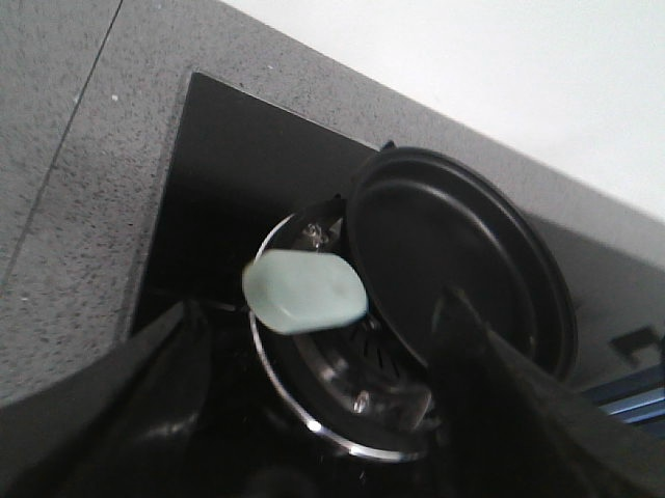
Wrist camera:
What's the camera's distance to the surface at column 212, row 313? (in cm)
29.4
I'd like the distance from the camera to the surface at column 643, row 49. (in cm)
49.0
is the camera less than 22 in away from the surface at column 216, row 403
yes
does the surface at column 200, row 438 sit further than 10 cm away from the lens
yes
